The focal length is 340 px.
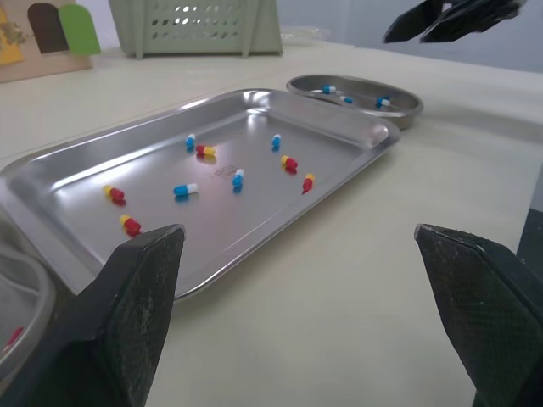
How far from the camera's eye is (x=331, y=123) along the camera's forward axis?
0.36m

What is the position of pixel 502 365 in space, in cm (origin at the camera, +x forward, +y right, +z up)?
(6.6, 4.5, -3.2)

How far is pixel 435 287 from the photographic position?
0.09m

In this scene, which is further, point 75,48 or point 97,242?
point 75,48

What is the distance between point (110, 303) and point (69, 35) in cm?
66.1

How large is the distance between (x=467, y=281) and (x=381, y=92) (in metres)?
0.42

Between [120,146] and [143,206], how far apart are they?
90mm

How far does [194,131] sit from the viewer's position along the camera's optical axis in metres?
0.36

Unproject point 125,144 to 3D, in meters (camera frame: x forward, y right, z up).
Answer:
(0.309, -0.139, 0.057)

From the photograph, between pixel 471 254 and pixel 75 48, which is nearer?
pixel 471 254

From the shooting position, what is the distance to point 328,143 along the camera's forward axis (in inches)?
13.61

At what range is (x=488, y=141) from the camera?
37.3cm

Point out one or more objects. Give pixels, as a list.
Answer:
- tray (254, 212)

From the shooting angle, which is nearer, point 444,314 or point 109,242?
point 444,314

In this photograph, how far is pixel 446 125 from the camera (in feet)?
1.33

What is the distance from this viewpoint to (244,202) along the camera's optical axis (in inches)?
10.03

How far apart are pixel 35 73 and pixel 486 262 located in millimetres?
703

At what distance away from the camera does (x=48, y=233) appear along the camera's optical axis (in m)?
0.19
